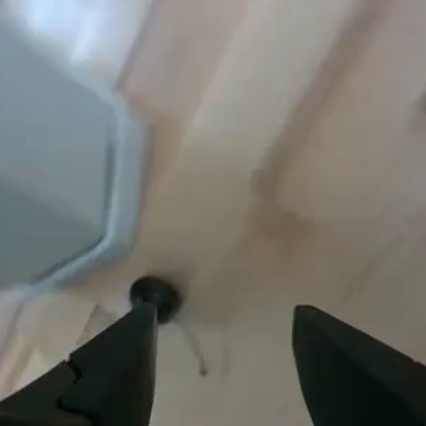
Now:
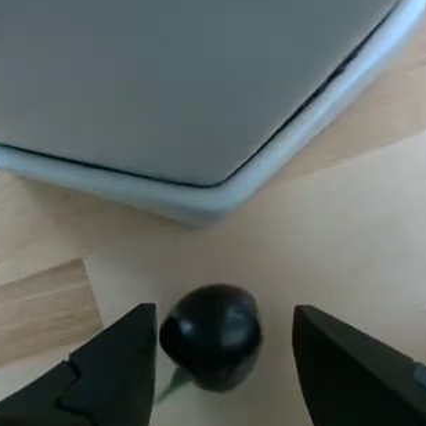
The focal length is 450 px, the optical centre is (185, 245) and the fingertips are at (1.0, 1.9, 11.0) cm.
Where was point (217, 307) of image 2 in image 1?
[147, 286]
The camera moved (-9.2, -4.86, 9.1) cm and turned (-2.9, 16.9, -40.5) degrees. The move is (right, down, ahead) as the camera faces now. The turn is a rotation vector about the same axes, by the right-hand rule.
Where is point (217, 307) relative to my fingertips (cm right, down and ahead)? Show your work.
Same point in image 1: (147, 286)
Lens distortion: small
Without the rotation = (147, 286) rotated by (2.9, -16.9, 40.5) degrees = (6, 182)
Shift in x = 6 − 217 = -211 px
Pixels from centre = 6 − 185 = -179 px
Depth = (focal length × move right − pixels from centre × move ahead) / shift = (450 × (-9.2) − (-179) × 9.1) / (-211) = (-4140 − (-1628.9)) / (-211) = -2511.1 / (-211) = 11.9 cm
Right of the camera = (x − centre x) × depth / focal length = (217 − 185) × 11.9 / 450 = 0.8 cm
Down from the camera = (y − centre y) × depth / focal length = (307 − 245) × 11.9 / 450 = 1.6 cm
Offset = (right, down, depth) − fingertips = (0.8, 1.6, 11.9) − (1.0, 1.9, 11.0) = (-0.2, -0.3, 0.9) cm
Would closing now pinch that exact spot? maybe
